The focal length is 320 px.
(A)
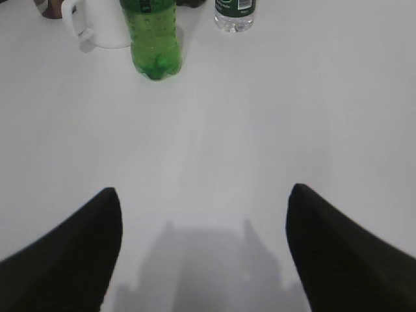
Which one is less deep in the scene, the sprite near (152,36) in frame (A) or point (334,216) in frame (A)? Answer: Point (334,216) in frame (A)
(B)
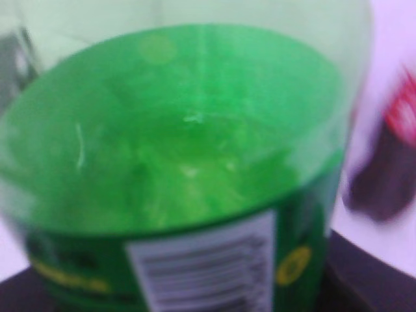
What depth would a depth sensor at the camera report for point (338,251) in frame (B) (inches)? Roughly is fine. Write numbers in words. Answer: Three inches
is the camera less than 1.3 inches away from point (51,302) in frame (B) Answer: No
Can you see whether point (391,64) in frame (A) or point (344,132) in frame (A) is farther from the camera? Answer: Point (391,64) in frame (A)
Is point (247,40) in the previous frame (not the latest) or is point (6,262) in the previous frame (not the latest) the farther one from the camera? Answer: Point (247,40) in the previous frame (not the latest)
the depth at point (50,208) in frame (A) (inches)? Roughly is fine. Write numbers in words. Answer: Ten inches
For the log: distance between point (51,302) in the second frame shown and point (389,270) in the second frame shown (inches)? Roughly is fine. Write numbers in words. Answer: Three inches
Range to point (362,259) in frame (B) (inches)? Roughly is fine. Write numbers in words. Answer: Three inches
